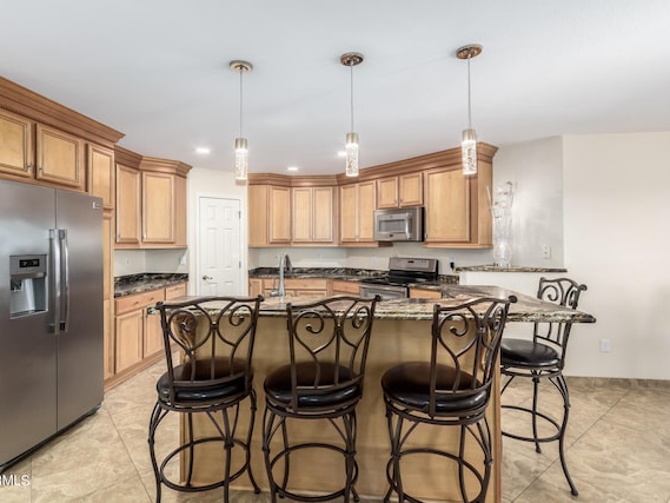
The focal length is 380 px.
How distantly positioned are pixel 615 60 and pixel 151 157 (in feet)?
14.1

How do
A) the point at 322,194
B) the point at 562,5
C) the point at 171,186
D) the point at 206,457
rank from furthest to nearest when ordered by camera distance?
the point at 322,194, the point at 171,186, the point at 206,457, the point at 562,5

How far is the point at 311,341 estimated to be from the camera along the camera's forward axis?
2007mm

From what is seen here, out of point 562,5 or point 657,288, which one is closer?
point 562,5

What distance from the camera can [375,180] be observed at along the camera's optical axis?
5038 mm

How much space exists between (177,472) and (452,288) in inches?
84.9

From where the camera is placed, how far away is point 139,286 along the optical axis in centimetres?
389

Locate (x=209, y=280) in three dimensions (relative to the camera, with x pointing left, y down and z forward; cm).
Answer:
(166, 39, 496)

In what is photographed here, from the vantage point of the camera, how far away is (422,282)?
448 cm

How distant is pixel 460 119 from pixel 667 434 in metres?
2.71

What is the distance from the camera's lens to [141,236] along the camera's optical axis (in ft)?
14.0

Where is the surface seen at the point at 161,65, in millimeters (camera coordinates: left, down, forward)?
(1001, -1074, 2170)

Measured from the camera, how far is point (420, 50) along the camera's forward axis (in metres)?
2.04

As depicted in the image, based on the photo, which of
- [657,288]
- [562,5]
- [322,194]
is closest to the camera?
[562,5]

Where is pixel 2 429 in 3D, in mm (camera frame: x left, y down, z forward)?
(1910, 1023, 2133)

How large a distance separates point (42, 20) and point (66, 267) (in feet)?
4.89

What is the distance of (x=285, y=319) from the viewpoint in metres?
1.99

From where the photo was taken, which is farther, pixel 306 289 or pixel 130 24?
pixel 306 289

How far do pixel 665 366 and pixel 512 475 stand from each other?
7.83ft

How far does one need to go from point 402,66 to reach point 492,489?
2.32 metres

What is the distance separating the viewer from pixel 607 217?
359 centimetres

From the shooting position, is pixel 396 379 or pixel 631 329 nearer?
pixel 396 379

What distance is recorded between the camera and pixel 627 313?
3582 millimetres
